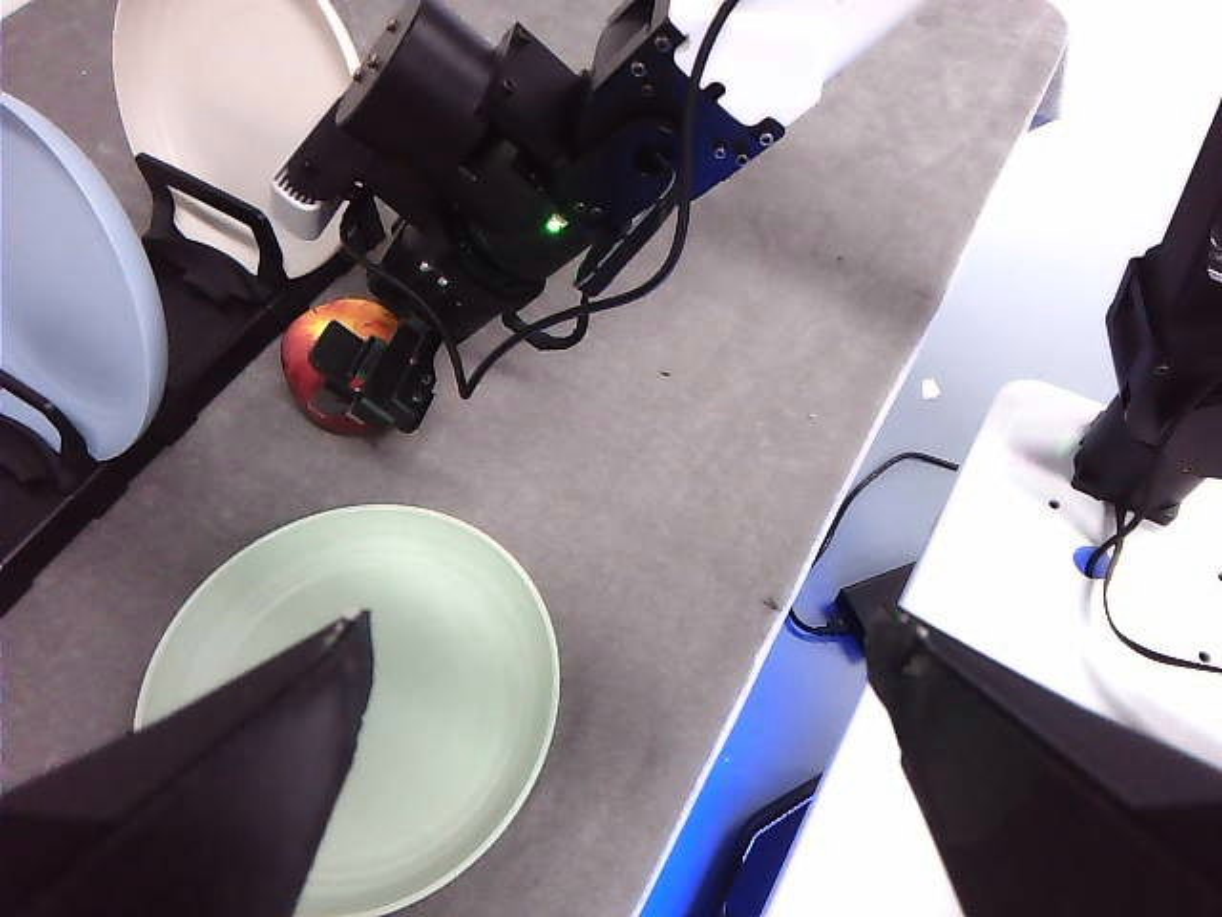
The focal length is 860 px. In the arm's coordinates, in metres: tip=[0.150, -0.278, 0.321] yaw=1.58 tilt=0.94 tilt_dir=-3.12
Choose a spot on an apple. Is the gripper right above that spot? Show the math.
Apple: at (304, 341)
Spot straight below the gripper: (636, 903)
Gap right in the picture ≈ -0.179 m
Gap up in the picture ≈ 0.265 m
Picture right, in the arm's axes = (cos(yaw), sin(yaw)) = (cos(1.58), sin(1.58)) = (-0.009, 1.000)
Picture up, in the arm's axes = (-sin(yaw), cos(yaw)) = (-1.000, -0.009)
Move = gap right × picture right + gap up × picture up = -0.179 × (-0.009, 1.000) + 0.265 × (-1.000, -0.009) = (-0.263, -0.181) m
Target = tip + move = (0.150, -0.278) + (-0.263, -0.181) = (-0.113, -0.459) m
Length of the move = √((-0.263)² + (-0.181)²) = 0.319 m
Lined up (within 0.02 m)? 0.319 ≥ 0.02, so no
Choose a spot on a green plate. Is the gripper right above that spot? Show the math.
Green plate: at (443, 698)
Spot straight below the gripper: (636, 903)
Gap right in the picture ≈ -0.095 m
Gap up in the picture ≈ 0.090 m
Picture right, in the arm's axes = (cos(yaw), sin(yaw)) = (cos(1.58), sin(1.58)) = (-0.009, 1.000)
Picture up, in the arm's axes = (-sin(yaw), cos(yaw)) = (-1.000, -0.009)
Move = gap right × picture right + gap up × picture up = -0.095 × (-0.009, 1.000) + 0.090 × (-1.000, -0.009) = (-0.089, -0.096) m
Target = tip + move = (0.150, -0.278) + (-0.089, -0.096) = (0.061, -0.374) m
Length of the move = √((-0.089)² + (-0.096)²) = 0.131 m
Lined up (within 0.02 m)? 0.131 ≥ 0.02, so no
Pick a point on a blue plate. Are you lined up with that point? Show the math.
Blue plate: at (67, 268)
Spot straight below the gripper: (636, 903)
Gap right in the picture ≈ -0.292 m
Gap up in the picture ≈ 0.283 m
Picture right, in the arm's axes = (cos(yaw), sin(yaw)) = (cos(1.58), sin(1.58)) = (-0.009, 1.000)
Picture up, in the arm's axes = (-sin(yaw), cos(yaw)) = (-1.000, -0.009)
Move = gap right × picture right + gap up × picture up = -0.292 × (-0.009, 1.000) + 0.283 × (-1.000, -0.009) = (-0.280, -0.295) m
Target = tip + move = (0.150, -0.278) + (-0.280, -0.295) = (-0.130, -0.573) m
Length of the move = √((-0.280)² + (-0.295)²) = 0.407 m
Lined up (within 0.02 m)? 0.407 ≥ 0.02, so no
